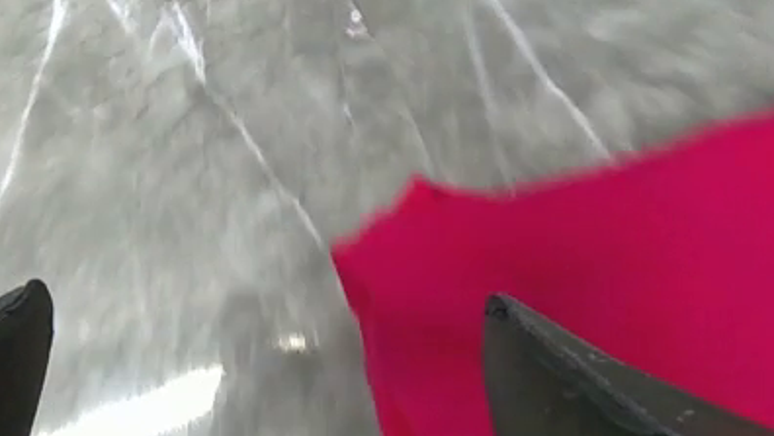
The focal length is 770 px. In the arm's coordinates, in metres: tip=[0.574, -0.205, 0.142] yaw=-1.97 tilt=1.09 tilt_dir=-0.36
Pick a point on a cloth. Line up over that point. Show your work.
Cloth: at (741, 262)
Going straight down, the gripper lands at: (300, 338)
Offset right in the picture ≈ 0.142 m
Offset up in the picture ≈ 0.025 m
Picture right, in the arm's axes = (cos(yaw), sin(yaw)) = (cos(-1.97), sin(-1.97)) = (-0.389, -0.921)
Picture up, in the arm's axes = (-sin(yaw), cos(yaw)) = (0.921, -0.389)
Move = offset right × picture right + offset up × picture up = 0.142 × (-0.389, -0.921) + 0.025 × (0.921, -0.389) = (-0.032, -0.141) m
Target = tip + move = (0.574, -0.205) + (-0.032, -0.141) = (0.542, -0.346) m
Distance to move = √((-0.032)² + (-0.141)²) = 0.145 m
Lined up before the move (within 0.02 m)? 0.145 ≥ 0.02, so no
